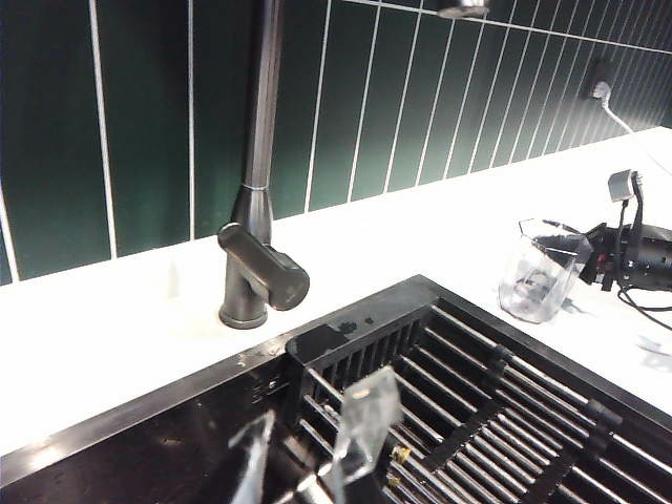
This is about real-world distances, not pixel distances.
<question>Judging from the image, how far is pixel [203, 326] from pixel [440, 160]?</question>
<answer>47.3 centimeters</answer>
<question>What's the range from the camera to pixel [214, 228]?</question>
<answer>49.9 centimeters</answer>
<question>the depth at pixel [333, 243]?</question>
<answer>64.0 centimeters</answer>
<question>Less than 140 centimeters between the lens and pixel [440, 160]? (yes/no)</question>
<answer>Yes</answer>
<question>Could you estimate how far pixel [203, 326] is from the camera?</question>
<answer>45.6 centimeters</answer>
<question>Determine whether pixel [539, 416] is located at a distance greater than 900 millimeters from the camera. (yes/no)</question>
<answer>No</answer>
